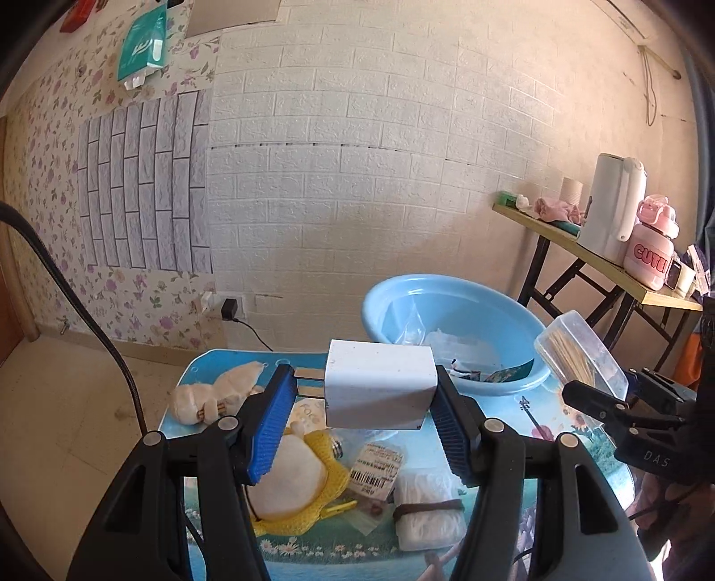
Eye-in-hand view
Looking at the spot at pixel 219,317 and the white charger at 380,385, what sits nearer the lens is the white charger at 380,385.
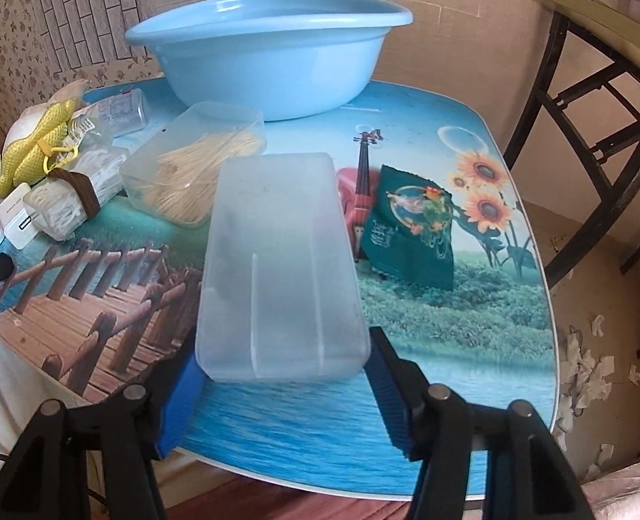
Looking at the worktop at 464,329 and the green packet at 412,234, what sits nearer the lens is the worktop.
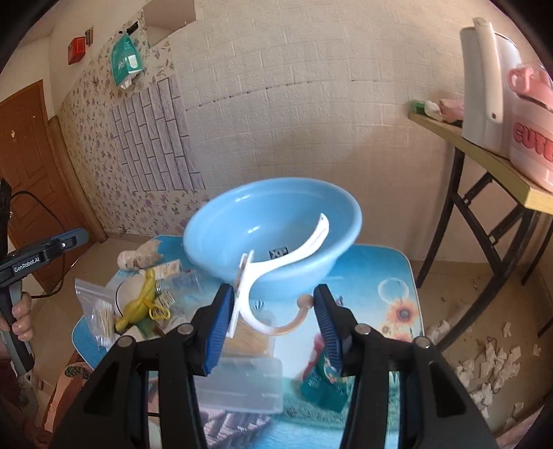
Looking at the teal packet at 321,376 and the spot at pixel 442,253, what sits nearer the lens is the teal packet at 321,376.
